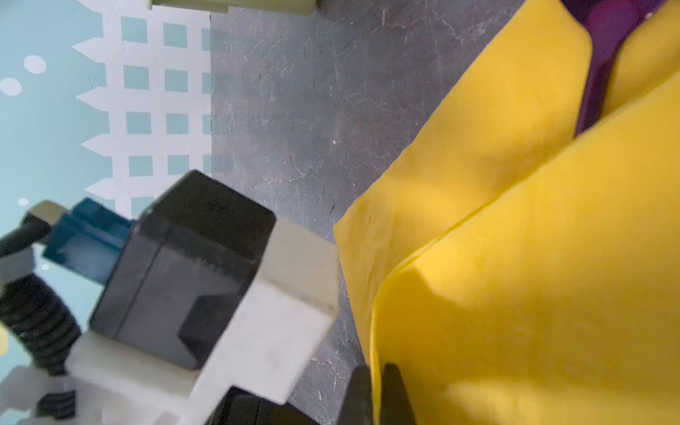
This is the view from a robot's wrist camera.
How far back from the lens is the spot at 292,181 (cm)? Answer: Roughly 26.8 centimeters
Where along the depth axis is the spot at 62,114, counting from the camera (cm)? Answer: Roughly 52.7 centimeters
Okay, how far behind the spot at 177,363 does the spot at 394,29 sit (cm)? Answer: Roughly 5.8 centimeters
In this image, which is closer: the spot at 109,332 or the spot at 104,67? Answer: The spot at 109,332
